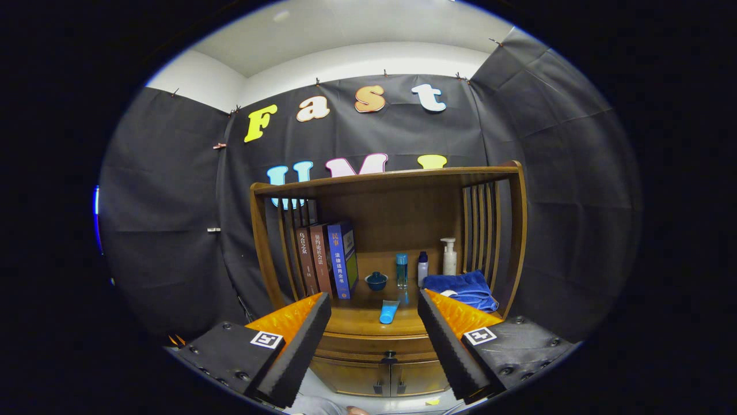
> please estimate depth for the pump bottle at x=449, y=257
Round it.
The depth is 22 inches.
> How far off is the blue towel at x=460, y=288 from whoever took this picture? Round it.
16 inches or so.
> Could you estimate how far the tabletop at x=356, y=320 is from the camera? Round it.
16 inches.
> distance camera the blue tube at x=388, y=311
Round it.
About 16 inches.
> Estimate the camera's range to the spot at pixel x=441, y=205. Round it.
About 26 inches.
